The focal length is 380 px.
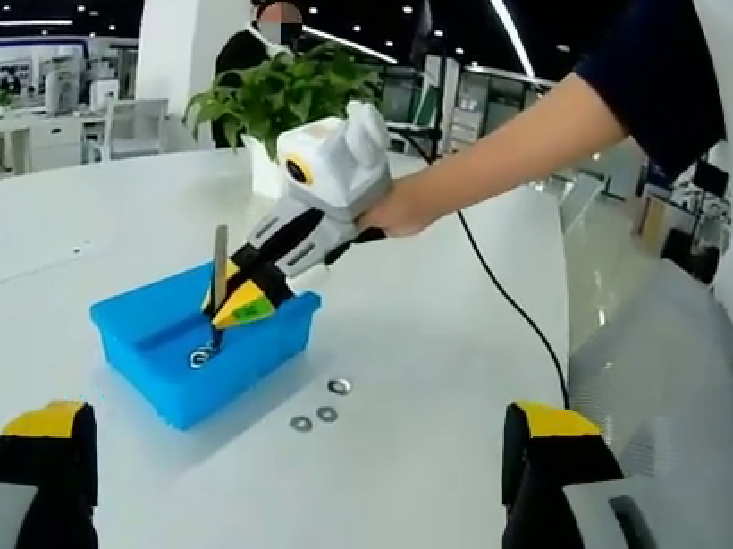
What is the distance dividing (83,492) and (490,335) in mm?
420

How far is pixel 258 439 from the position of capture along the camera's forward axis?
238mm

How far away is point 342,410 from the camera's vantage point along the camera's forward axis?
11.11 inches

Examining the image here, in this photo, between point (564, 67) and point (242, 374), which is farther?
point (564, 67)

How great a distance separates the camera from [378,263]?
1.813 ft

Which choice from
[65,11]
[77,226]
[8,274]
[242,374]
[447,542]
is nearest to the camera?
[447,542]

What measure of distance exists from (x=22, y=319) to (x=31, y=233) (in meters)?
0.255

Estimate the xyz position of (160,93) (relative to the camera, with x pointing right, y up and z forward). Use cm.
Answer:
(-185.4, 166.0, 279.9)

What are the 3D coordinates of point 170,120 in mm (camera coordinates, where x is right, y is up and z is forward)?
(-1655, 1322, 2735)

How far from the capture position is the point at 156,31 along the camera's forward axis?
260.6 centimetres

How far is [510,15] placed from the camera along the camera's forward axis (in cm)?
368.8

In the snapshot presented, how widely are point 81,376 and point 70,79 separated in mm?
3448

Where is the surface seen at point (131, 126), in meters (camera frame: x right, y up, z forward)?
(-1.566, 0.999, 2.047)

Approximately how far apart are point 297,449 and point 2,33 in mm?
6793

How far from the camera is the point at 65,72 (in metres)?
2.078

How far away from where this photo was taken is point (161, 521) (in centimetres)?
15.9

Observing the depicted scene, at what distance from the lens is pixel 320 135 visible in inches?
9.99

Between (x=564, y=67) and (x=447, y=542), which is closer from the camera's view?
(x=447, y=542)

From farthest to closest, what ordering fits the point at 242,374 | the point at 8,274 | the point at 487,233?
the point at 487,233 > the point at 8,274 > the point at 242,374

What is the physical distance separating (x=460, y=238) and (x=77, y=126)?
8.378 ft

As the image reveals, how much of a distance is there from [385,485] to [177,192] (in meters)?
0.711

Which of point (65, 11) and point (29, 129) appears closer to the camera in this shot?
point (29, 129)

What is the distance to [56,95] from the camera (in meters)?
2.071
